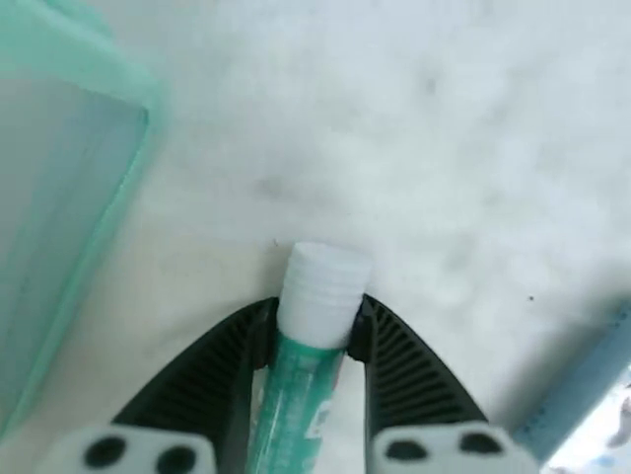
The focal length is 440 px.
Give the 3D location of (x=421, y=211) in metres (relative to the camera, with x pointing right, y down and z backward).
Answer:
(0.031, -0.008, -0.143)

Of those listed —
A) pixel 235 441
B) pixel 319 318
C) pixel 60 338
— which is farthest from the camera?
pixel 60 338

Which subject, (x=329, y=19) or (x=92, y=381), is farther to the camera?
(x=92, y=381)

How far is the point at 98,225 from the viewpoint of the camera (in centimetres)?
14.3

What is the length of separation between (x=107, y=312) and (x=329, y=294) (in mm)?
83

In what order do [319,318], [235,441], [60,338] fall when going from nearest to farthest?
1. [235,441]
2. [319,318]
3. [60,338]

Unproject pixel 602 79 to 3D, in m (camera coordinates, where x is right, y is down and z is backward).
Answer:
(0.082, -0.046, -0.131)

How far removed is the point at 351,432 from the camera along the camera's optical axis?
16.3cm

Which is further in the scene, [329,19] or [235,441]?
[329,19]

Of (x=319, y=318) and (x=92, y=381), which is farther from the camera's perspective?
(x=92, y=381)

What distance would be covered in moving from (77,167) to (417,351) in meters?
0.11

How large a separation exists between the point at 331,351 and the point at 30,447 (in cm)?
13.0

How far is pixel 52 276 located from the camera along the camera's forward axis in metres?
0.15

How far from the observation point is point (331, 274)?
0.12m

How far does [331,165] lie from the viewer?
14.0 centimetres

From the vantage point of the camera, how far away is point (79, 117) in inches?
5.30

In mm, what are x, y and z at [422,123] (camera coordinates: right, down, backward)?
(30, -35, -136)

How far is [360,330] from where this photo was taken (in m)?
0.12

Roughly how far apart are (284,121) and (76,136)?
0.06m

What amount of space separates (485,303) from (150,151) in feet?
0.40

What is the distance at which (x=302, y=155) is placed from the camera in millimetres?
139

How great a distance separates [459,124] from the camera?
13.6cm

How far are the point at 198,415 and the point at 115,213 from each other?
8.2 centimetres
